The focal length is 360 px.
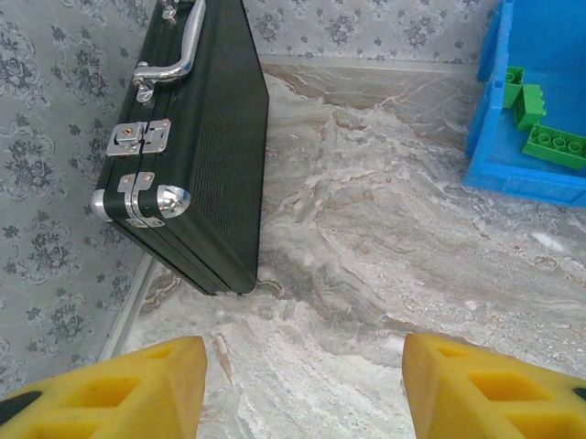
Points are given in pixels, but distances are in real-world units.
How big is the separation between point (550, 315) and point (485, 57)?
0.336 meters

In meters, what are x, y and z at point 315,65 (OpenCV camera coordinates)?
(0.028, -0.245, 0.566)

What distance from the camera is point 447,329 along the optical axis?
360 millimetres

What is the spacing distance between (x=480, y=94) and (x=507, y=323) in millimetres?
311

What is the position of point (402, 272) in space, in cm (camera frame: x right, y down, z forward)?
(11.5, 5.7, 39.4)

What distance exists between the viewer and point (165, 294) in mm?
421

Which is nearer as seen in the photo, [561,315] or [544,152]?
[561,315]

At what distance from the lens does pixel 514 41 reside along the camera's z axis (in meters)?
0.468

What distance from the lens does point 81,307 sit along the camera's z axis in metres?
0.406

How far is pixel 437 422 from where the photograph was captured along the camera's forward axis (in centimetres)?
7.1

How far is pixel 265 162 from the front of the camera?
48.8 centimetres

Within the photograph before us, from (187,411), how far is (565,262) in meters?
0.424

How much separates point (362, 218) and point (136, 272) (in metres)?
0.311

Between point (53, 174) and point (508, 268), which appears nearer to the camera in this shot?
point (53, 174)

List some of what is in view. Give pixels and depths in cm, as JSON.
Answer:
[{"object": "silver handle", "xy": [189, 50], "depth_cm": 26.6}]

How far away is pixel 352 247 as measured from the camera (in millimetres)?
415

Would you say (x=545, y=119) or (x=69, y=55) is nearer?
(x=69, y=55)

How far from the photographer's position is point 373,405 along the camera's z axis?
33.9 cm
